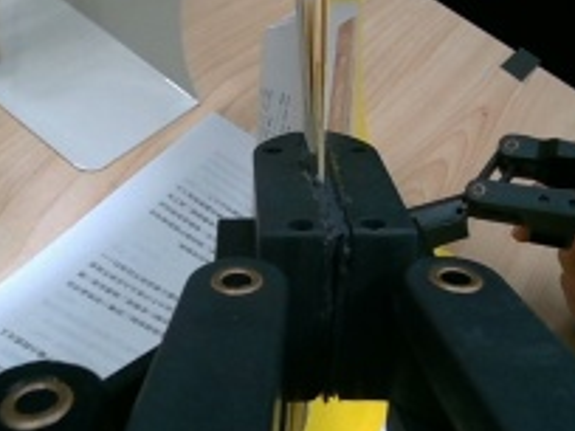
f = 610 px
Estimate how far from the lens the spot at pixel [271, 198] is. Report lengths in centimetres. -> Looks like 9.7cm.
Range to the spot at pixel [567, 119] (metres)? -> Looks like 0.453m.
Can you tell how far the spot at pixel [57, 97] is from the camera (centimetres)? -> Roughly 30.9cm from the viewpoint.
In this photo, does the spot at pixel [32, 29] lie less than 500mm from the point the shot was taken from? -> yes
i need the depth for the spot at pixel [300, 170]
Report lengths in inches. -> The spot at pixel [300, 170] sits about 4.4in away.
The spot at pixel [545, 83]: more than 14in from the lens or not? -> yes
